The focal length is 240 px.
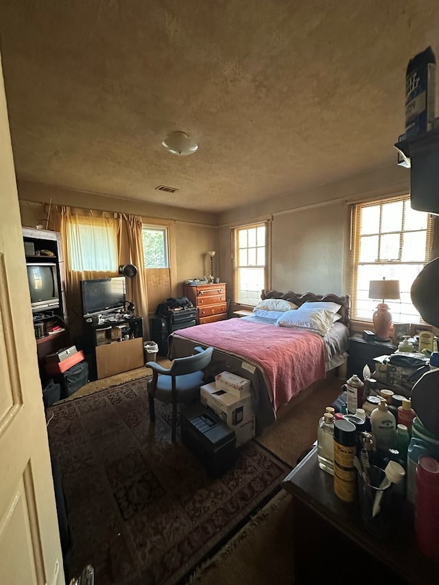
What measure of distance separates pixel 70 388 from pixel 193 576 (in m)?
2.37

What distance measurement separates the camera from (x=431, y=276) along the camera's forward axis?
2.00 ft

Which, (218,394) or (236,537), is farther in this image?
(218,394)

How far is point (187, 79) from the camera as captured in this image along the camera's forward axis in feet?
5.12

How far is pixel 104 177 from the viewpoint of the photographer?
10.3ft

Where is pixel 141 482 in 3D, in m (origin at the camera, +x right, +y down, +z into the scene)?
(-0.54, 1.32, 1.67)

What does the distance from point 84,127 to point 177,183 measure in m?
1.47

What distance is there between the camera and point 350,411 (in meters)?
1.15

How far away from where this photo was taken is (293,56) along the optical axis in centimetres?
141

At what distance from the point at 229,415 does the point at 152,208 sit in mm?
3772

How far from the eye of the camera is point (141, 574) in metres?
1.19

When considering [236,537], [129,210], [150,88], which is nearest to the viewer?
[236,537]

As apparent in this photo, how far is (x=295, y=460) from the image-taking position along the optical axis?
1844 millimetres

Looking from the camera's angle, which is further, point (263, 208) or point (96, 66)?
point (263, 208)

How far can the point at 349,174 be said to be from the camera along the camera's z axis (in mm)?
3268

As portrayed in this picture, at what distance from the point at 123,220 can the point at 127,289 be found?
1.17 metres

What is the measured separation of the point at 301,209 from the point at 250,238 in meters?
1.23

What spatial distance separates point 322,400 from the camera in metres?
2.67

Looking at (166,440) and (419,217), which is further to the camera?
(419,217)

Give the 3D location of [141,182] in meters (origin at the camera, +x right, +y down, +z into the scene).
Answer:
(-1.08, -1.53, 3.32)

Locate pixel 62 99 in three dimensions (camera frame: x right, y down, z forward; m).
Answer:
(-1.12, -1.37, 1.70)

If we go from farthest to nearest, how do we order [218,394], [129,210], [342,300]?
1. [129,210]
2. [342,300]
3. [218,394]

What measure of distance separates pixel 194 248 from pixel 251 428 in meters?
3.76
